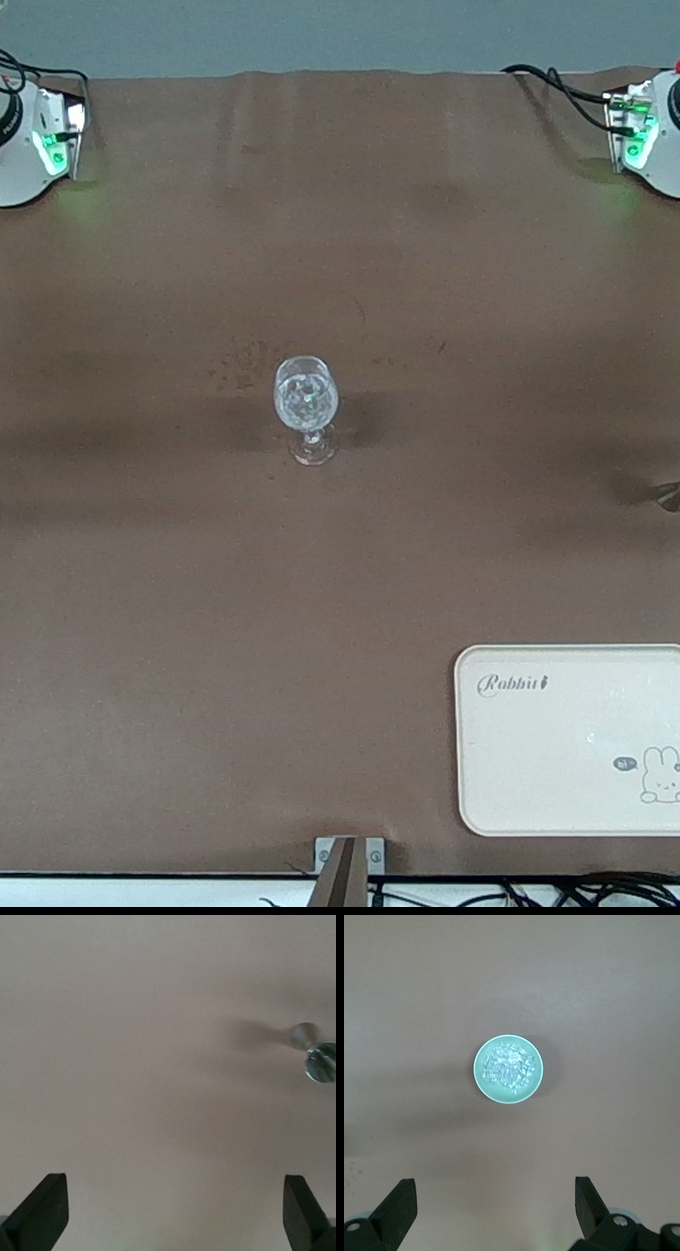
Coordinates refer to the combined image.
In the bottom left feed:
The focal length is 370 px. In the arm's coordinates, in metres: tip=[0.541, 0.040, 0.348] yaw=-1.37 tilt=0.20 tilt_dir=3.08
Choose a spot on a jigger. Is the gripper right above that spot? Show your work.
Jigger: at (324, 1059)
Going straight down, the gripper lands at: (203, 1031)
Offset right in the picture ≈ 0.134 m
Offset up in the picture ≈ -0.009 m
Picture right, in the arm's axes = (cos(yaw), sin(yaw)) = (cos(-1.37), sin(-1.37)) = (0.199, -0.980)
Picture up, in the arm's axes = (-sin(yaw), cos(yaw)) = (0.980, 0.199)
Move = offset right * picture right + offset up * picture up = 0.134 * (0.199, -0.980) + (-0.009) * (0.980, 0.199) = (0.018, -0.133) m
Goal = tip + move = (0.541, 0.040) + (0.018, -0.133) = (0.559, -0.093) m
Length of the move = sqrt(0.018^2 + (-0.133)^2) = 0.134 m
Lined up (within 0.02 m)? 0.134 >= 0.02, so no
